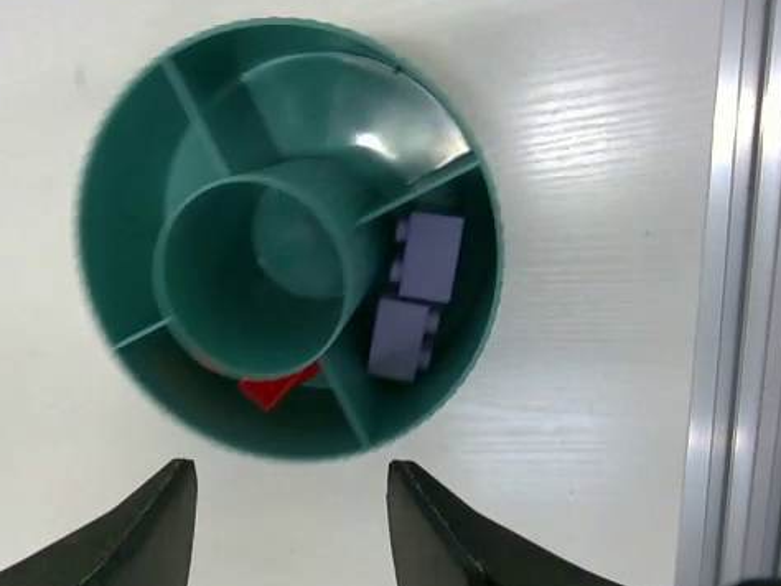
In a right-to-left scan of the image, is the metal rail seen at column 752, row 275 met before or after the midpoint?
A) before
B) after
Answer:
A)
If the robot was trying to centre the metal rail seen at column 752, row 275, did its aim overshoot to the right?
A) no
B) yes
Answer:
A)
